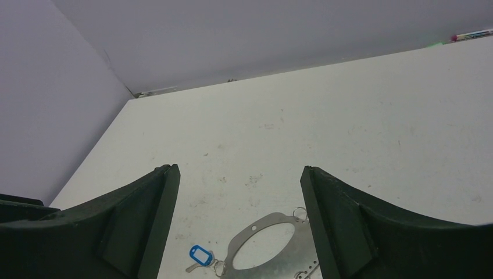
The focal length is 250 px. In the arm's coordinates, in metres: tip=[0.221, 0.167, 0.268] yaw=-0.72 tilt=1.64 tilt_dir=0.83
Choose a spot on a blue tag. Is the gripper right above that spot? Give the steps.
Blue tag: at (200, 255)
Going straight down, the gripper lands: below the picture
Gap right in the picture ≈ -0.177 m
Gap up in the picture ≈ 0.062 m
Picture right, in the arm's axes = (cos(yaw), sin(yaw)) = (cos(-0.72), sin(-0.72)) = (0.752, -0.659)
Picture up, in the arm's axes = (-sin(yaw), cos(yaw)) = (0.659, 0.752)
Move = gap right * picture right + gap up * picture up = -0.177 * (0.752, -0.659) + 0.062 * (0.659, 0.752) = (-0.092, 0.163) m
Target = tip + move = (0.221, 0.167) + (-0.092, 0.163) = (0.129, 0.330) m
Distance to move = sqrt((-0.092)^2 + 0.163^2) = 0.187 m
Lined up (within 0.02 m)? 0.187 >= 0.02, so no
